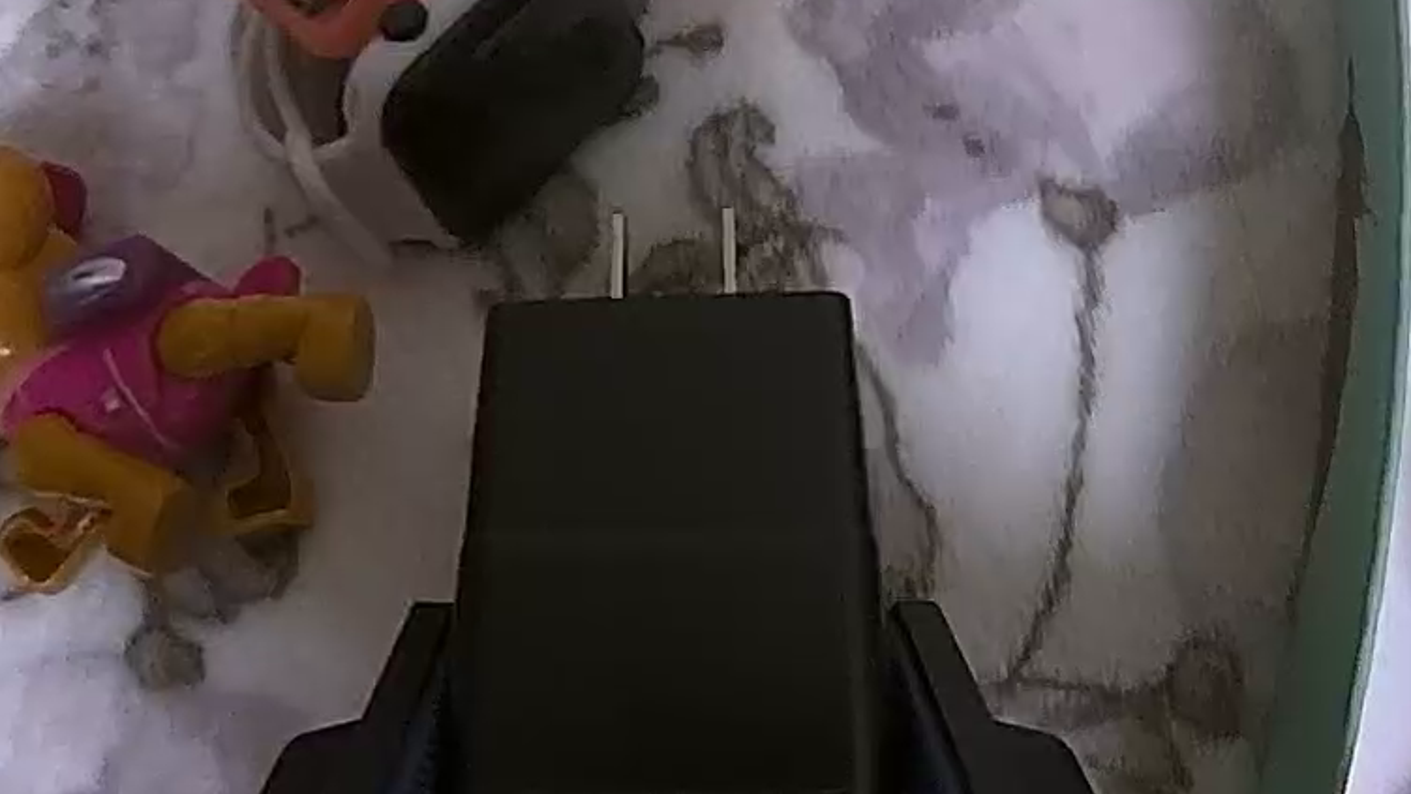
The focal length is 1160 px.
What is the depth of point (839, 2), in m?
0.150
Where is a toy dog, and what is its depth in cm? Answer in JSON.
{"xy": [115, 366], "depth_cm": 12.8}
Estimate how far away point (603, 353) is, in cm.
11.4
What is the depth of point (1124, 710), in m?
0.117
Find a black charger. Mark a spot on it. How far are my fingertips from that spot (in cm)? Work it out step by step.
Where the fingertips would meet: pixel (671, 649), depth ≈ 12.9 cm
Black charger: pixel (667, 586), depth ≈ 10.2 cm
Ahead = object depth - fingertip depth = 10.2 - 12.9 = -2.7 cm
Right of the fingertips ≈ -0.1 cm
Down from the fingertips ≈ -1.4 cm
Distance = √(ahead² + right² + down²) = √((-2.7)² + (-0.1)² + (-1.4)²) = 3.0 cm
